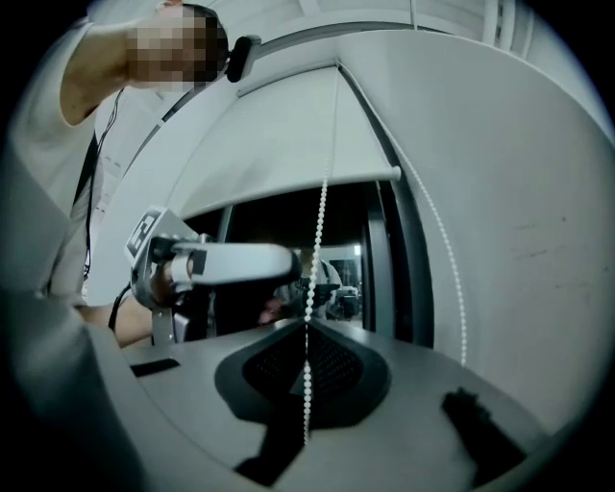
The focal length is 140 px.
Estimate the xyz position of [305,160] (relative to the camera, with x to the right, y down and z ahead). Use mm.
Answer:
(-9, -175, 272)

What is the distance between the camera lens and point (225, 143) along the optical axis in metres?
0.427

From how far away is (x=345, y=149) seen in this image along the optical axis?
0.836 ft

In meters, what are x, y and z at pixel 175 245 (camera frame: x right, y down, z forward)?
(-0.109, -0.001, 0.093)

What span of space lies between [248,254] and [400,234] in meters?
0.225

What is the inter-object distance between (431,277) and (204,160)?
29.06 inches

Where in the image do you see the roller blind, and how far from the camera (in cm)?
(287, 144), 30.9 cm

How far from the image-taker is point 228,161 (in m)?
0.368

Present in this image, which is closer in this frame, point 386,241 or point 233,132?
point 386,241

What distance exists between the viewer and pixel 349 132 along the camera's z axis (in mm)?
272

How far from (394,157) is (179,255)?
0.374m

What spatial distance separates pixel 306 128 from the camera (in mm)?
317

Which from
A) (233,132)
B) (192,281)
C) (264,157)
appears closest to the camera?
(192,281)

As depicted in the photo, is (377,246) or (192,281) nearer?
(192,281)

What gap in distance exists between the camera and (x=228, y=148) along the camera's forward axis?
1.324 ft

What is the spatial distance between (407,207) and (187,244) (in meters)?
0.293

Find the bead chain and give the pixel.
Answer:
(319, 227)

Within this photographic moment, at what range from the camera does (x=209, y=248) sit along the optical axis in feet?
0.306

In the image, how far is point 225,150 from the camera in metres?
0.405
